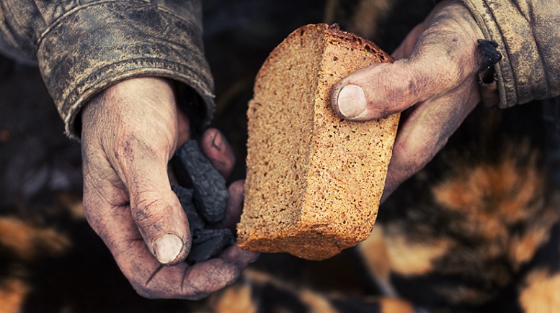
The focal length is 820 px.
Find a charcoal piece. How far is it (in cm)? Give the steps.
Position in the image: (201, 181)
Endpoints: (181, 145), (221, 219)
Size in the image = √((221 − 181)² + (219 − 145)²) = 84 px
Physical size ≈ 4.3 cm
Depth = focal length × physical size ÷ size in the image = 820 × 4.3 ÷ 84 = 42.0 cm
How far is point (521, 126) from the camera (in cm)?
47.5
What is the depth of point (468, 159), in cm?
48.8
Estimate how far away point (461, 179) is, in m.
0.49
